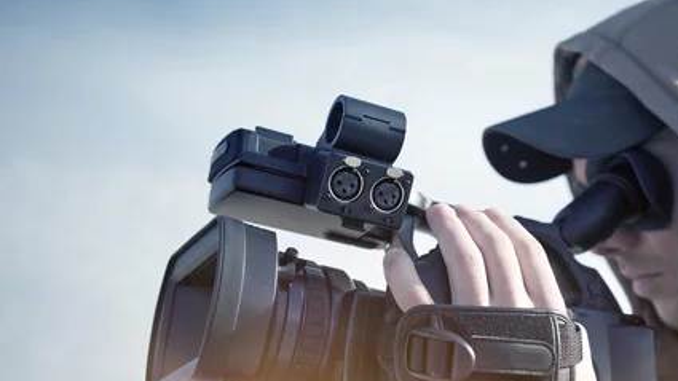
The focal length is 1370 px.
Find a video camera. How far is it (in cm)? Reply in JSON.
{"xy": [361, 326], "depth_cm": 85.8}
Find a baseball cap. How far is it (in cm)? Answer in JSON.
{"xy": [570, 129], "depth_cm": 107.0}
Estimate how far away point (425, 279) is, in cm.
82.2
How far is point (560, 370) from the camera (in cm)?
78.8
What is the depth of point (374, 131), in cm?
85.5
